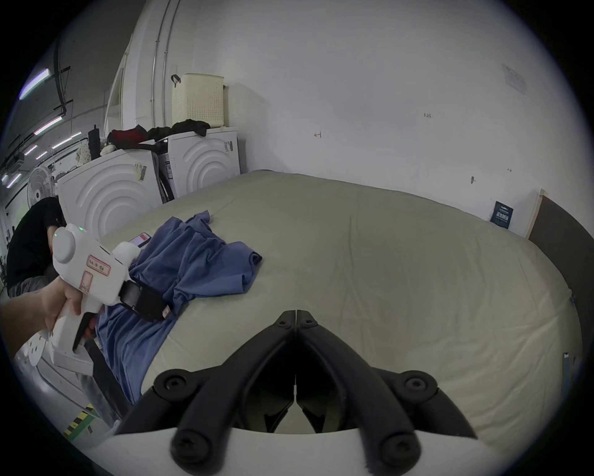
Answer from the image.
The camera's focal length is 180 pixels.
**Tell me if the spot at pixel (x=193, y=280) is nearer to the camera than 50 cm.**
Yes

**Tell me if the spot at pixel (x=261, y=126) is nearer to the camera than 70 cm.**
No

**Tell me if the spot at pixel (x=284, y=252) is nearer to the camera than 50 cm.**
Yes

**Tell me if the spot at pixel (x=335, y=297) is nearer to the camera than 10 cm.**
No

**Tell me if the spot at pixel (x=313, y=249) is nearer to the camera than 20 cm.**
No

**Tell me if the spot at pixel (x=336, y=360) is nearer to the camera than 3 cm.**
No

